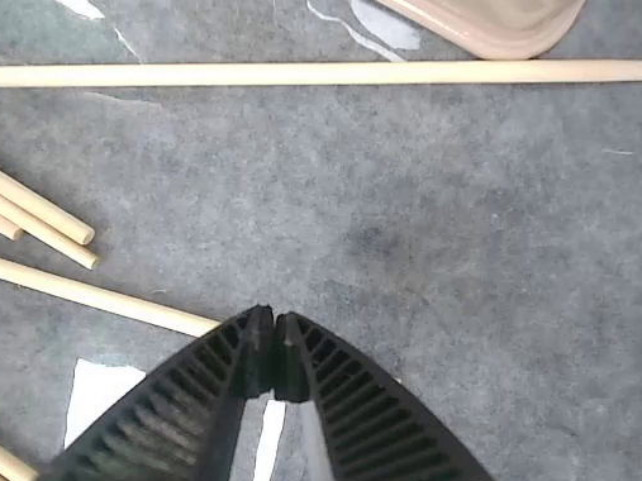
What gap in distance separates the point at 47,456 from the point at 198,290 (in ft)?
0.220

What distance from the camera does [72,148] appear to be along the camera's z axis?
0.165 metres

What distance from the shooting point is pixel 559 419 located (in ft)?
0.525

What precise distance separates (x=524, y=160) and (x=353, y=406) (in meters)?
0.093

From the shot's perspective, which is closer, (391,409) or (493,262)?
(391,409)

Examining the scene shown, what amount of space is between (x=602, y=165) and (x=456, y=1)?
59 millimetres

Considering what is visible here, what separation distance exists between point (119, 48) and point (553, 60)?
0.397ft

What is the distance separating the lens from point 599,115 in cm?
15.6

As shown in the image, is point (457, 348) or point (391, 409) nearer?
point (391, 409)

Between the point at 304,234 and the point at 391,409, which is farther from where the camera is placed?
the point at 304,234

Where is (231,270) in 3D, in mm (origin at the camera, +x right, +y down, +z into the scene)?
(-26, 9, 164)

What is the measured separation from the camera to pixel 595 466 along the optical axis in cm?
16.0

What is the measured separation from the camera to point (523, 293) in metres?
0.159

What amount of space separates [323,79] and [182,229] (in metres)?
0.059

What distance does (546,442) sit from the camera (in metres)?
0.160

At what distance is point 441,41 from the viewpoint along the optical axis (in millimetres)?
158

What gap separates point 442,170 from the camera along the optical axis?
15.9 cm

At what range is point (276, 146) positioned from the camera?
162 mm

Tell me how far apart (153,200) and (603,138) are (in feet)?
0.410

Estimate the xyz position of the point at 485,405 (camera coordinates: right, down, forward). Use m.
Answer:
(0.045, 0.045, 0.161)

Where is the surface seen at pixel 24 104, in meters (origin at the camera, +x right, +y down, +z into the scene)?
(-0.087, -0.040, 0.166)
